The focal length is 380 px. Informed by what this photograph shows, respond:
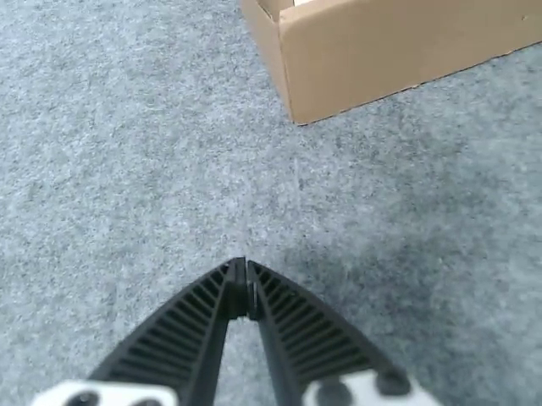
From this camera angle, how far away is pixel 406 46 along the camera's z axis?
0.18 m

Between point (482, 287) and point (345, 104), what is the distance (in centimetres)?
10.7

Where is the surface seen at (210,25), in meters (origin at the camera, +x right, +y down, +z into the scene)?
(-0.039, -0.117, 0.251)

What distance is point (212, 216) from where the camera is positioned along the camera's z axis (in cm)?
19.1

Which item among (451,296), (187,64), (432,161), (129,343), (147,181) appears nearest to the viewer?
(129,343)

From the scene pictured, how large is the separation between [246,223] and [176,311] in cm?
9.1

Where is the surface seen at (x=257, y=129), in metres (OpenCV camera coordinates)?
(-0.007, -0.040, 0.209)

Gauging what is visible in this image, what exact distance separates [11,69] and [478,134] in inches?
11.83

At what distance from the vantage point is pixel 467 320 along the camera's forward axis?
0.15 metres

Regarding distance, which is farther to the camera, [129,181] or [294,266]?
[129,181]

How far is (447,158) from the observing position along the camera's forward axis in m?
0.18

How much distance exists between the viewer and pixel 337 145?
0.644 feet

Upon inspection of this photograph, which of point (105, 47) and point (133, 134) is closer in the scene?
point (133, 134)

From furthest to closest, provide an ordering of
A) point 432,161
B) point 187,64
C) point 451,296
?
1. point 187,64
2. point 432,161
3. point 451,296

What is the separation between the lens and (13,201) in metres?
0.22

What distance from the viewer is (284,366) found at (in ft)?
0.27

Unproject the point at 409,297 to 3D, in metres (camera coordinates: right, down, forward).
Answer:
(0.058, 0.039, 0.160)

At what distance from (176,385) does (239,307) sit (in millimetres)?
37

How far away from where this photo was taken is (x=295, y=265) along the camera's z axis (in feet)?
0.57

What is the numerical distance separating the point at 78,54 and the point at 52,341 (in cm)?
18.8

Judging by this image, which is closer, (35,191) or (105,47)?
(35,191)

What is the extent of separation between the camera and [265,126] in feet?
0.69

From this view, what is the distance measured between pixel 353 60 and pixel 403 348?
0.12m
